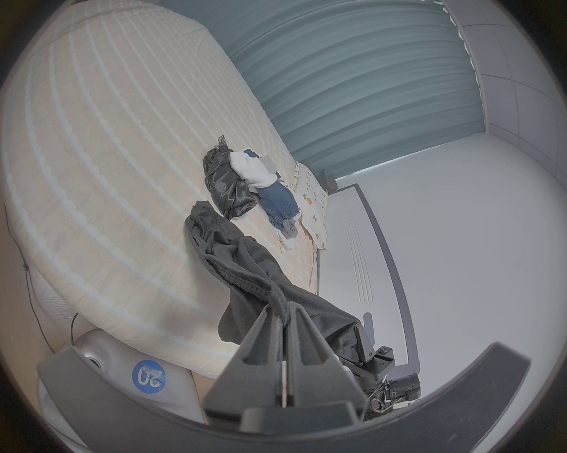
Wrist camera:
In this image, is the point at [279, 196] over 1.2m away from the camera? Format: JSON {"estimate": false}
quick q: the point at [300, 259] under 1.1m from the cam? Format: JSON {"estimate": true}
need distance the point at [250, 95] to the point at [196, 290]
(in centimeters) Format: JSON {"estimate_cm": 126.8}
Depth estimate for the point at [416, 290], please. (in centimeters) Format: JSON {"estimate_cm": 52.9}
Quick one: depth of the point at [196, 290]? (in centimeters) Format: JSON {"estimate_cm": 28.2}
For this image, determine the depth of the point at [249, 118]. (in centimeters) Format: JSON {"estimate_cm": 75.3}
